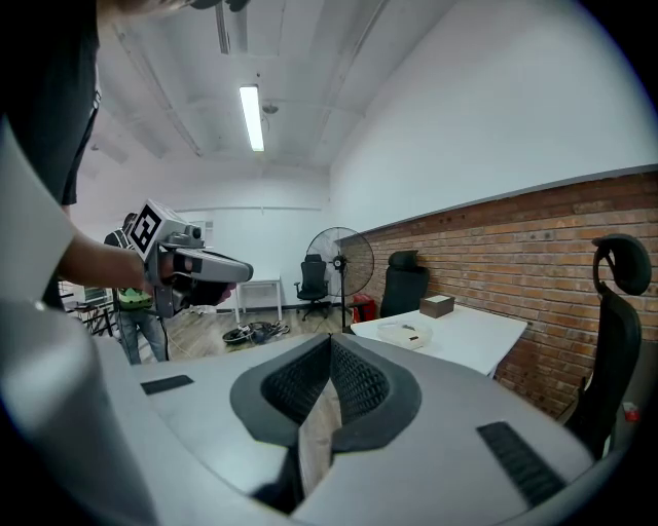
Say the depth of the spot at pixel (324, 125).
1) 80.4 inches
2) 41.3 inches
1)
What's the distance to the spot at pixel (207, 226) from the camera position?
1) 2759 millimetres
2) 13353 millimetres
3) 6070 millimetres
1)
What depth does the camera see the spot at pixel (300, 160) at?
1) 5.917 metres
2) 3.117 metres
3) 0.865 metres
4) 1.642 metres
2)
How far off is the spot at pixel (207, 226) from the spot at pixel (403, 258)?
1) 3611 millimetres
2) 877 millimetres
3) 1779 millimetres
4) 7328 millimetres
1)
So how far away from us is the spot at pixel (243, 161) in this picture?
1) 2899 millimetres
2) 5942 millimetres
1)
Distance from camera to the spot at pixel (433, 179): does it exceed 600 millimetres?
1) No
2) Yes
2)
